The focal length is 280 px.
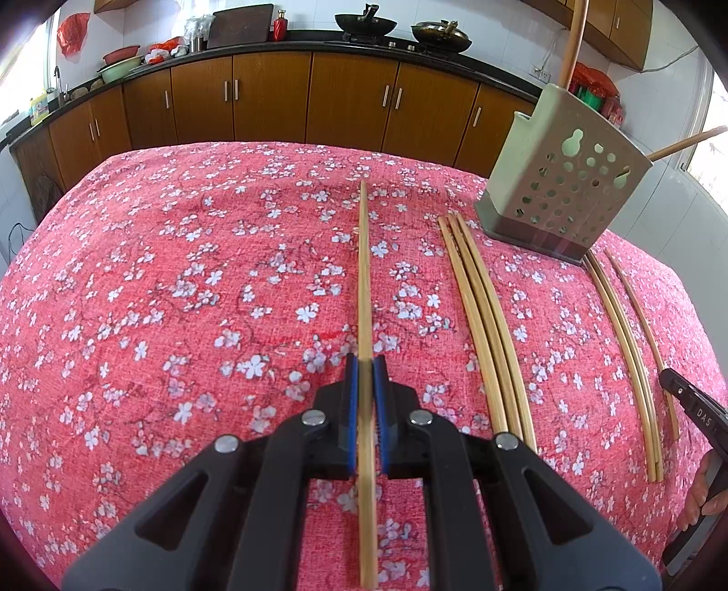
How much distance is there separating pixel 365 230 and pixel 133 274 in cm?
16.2

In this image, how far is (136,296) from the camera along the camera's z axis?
127mm

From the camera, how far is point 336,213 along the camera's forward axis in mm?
200

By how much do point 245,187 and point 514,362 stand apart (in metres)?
0.23

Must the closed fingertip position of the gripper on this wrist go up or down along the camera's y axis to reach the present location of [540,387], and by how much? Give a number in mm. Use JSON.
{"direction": "down", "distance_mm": 19}

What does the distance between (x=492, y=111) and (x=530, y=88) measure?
2.190 feet

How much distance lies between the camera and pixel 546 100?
0.411ft

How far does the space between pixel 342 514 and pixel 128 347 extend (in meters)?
0.13

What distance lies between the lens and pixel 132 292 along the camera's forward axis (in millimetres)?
128

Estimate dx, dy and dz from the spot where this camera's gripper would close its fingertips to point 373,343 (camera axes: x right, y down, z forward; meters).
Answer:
(0.006, -0.012, 0.008)

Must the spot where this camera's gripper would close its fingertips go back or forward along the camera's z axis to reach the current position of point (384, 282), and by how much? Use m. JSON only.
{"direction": "forward", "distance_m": 0.034}

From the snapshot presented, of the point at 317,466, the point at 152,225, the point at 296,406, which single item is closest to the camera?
the point at 317,466

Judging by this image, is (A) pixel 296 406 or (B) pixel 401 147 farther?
(B) pixel 401 147

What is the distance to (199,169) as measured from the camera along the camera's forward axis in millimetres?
222

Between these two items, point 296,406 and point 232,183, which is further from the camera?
point 232,183

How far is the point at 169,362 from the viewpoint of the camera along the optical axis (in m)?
0.11

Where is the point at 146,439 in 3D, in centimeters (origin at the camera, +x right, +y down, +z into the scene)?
(-9.7, 6.4, 8.4)

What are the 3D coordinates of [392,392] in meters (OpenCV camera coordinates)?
(0.010, 0.032, 0.091)

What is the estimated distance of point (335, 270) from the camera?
0.537ft

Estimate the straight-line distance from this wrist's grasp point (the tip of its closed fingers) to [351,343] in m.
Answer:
0.01

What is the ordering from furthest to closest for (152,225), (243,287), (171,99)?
(171,99) > (152,225) > (243,287)

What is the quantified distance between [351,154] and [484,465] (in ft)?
0.97

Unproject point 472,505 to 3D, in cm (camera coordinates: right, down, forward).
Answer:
(2.3, 4.3, 4.2)

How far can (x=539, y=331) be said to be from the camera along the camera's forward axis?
0.16 m

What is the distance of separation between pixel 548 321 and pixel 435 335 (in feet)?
0.31

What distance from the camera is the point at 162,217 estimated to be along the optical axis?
0.17 meters

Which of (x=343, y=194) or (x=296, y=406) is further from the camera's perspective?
(x=343, y=194)
